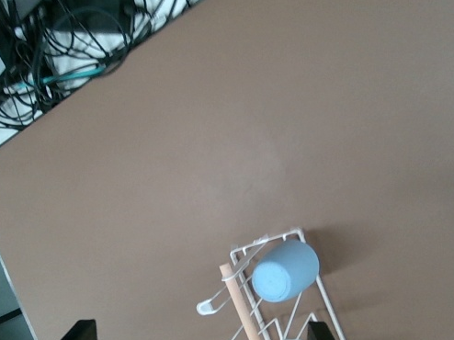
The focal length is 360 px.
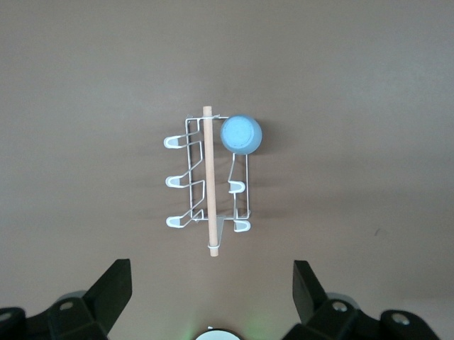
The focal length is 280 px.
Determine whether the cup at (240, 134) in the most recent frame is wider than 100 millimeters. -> no
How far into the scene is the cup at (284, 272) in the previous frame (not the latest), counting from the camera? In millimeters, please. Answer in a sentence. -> The camera is 443 millimeters from the cup at (284, 272) in the previous frame (not the latest).
